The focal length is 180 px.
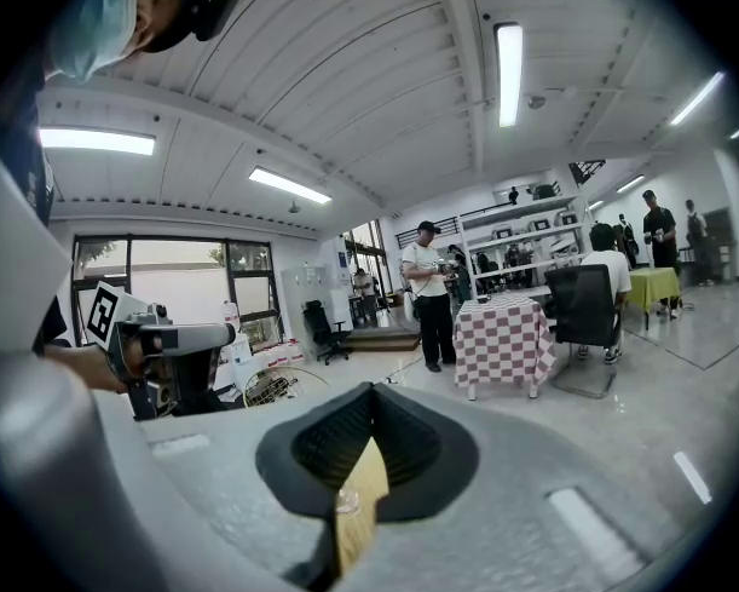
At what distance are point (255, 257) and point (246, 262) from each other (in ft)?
0.820

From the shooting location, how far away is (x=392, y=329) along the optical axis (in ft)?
12.220

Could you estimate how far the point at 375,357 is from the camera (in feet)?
9.879

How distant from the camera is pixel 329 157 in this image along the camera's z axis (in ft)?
6.814

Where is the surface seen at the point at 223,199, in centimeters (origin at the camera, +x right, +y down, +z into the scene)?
(-230.9, -152.6, 222.6)

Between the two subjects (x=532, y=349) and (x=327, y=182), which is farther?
(x=327, y=182)

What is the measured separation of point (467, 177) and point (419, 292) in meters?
2.571

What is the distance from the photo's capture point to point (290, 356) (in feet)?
10.368

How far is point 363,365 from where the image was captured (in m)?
2.768

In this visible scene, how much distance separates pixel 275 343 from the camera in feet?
12.175

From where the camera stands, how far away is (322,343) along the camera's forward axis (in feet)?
10.477

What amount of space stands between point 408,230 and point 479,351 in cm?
638.1

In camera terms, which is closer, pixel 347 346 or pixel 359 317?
pixel 347 346

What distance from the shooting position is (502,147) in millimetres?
2107

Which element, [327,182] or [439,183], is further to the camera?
[439,183]

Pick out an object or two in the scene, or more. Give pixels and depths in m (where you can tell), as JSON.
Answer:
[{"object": "checked table", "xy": [504, 339], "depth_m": 1.158}, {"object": "clear cup", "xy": [346, 503]}]

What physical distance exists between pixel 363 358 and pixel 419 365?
3.458ft

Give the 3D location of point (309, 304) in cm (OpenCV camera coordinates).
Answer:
(-118.1, 16.6, 346.9)
